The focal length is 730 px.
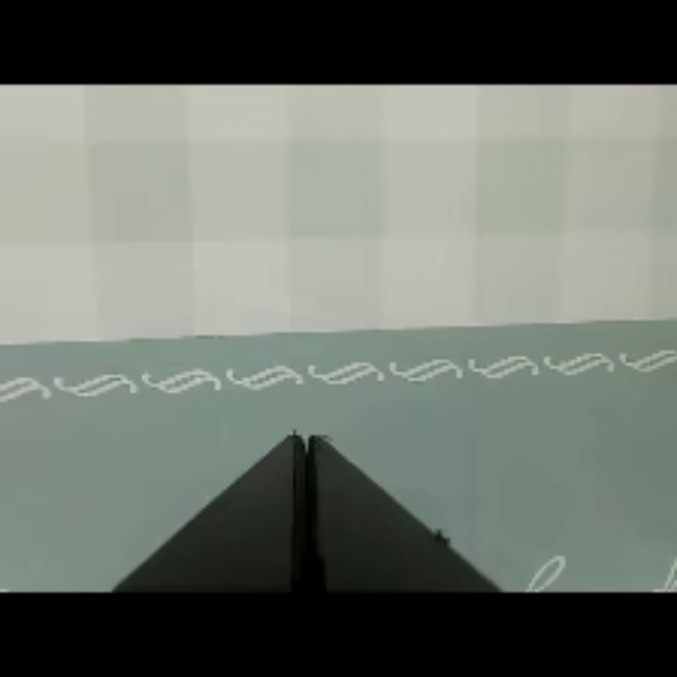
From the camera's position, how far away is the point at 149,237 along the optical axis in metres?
0.295

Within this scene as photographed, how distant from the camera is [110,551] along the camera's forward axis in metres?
0.315

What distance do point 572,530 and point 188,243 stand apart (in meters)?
0.217

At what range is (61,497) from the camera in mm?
309

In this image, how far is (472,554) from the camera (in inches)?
13.15

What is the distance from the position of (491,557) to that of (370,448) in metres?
0.079

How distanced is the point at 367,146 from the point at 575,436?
160 millimetres

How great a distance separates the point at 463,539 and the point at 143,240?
19.4 centimetres

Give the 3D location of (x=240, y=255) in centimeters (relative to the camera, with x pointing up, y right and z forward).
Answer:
(3.9, -3.1, 30.0)

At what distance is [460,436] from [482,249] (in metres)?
0.083

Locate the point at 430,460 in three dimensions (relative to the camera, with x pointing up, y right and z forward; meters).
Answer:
(-0.049, 0.051, 0.324)

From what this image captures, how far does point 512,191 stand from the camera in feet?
1.007

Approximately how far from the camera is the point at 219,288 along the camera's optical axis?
0.301m

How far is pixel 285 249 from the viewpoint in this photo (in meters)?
0.301

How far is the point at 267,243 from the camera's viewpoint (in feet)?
0.985

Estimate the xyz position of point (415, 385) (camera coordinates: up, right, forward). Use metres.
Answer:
(-0.015, 0.044, 0.318)

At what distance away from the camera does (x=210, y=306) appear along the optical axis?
302mm

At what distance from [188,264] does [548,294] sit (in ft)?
0.509
